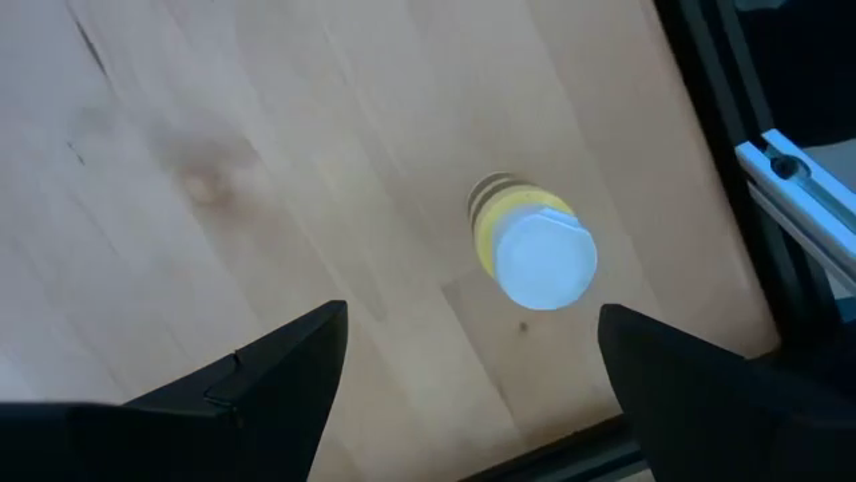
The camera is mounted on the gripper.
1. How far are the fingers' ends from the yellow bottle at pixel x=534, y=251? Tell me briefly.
2.4 centimeters.
